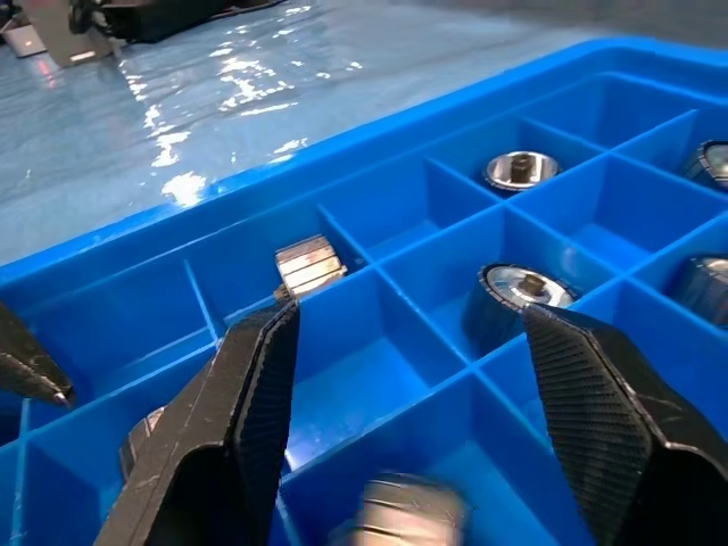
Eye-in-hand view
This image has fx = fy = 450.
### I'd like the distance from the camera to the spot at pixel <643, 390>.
6.6 centimeters.

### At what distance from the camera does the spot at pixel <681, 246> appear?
Roughly 13.9 centimeters.

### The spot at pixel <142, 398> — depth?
I'd estimate 13.2 centimeters.

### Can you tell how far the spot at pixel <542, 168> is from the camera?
Close to 19.3 centimeters.

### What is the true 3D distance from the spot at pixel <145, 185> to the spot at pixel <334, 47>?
Best guess: 28.7 centimeters.

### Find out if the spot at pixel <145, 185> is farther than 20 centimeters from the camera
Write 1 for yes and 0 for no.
1

